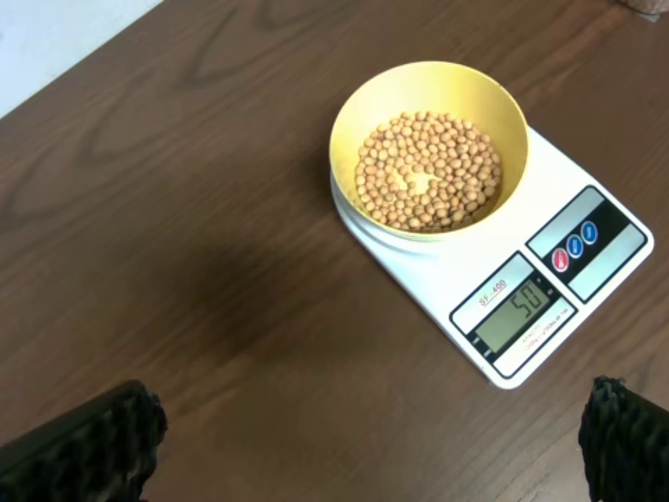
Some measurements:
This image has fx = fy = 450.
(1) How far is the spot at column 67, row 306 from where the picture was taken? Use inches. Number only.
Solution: 14.4
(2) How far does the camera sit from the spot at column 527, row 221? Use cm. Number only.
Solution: 30.2
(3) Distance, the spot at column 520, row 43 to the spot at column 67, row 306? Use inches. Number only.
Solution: 17.0
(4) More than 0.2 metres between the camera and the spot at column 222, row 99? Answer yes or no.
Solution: yes
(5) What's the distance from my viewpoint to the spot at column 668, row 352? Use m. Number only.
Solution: 0.275
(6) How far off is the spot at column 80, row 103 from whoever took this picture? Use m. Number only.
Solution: 0.440
